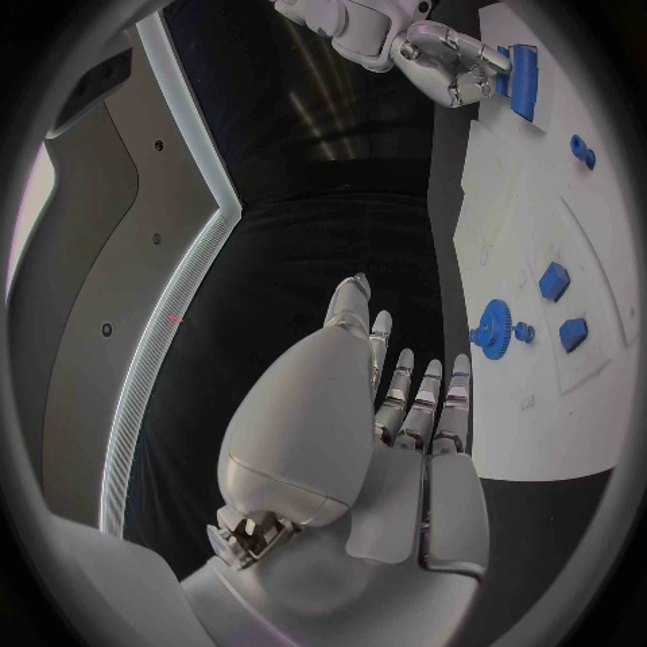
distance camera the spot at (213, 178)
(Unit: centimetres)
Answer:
It's 113.5cm away.
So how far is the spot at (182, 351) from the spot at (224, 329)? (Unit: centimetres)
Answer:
Estimated: 37.6cm.
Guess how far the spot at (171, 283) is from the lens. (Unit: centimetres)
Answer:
That's 100.2cm.
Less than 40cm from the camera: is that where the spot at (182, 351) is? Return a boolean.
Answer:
False
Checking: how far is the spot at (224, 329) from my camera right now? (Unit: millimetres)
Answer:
It's 874mm away.
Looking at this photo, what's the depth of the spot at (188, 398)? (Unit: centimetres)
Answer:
The spot at (188, 398) sits about 76.6cm away.
